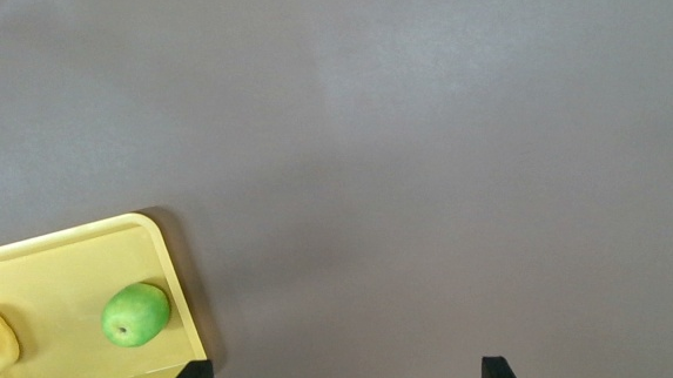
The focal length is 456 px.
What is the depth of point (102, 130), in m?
0.599
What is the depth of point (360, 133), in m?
0.608
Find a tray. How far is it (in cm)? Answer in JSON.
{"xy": [70, 270], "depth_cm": 63.6}
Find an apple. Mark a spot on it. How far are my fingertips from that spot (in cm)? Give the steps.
Where the fingertips would meet: pixel (348, 366), depth ≈ 16.4 cm
Apple: pixel (135, 315), depth ≈ 58.0 cm
Forward = object depth - fingertip depth = 58.0 - 16.4 = 41.6 cm
Right of the fingertips ≈ -30.1 cm
Down from the fingertips ≈ 8.7 cm
Total distance = √(forward² + right² + down²) = √(41.6² + (-30.1)² + 8.7²) = 52.1 cm
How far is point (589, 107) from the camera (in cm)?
60.7
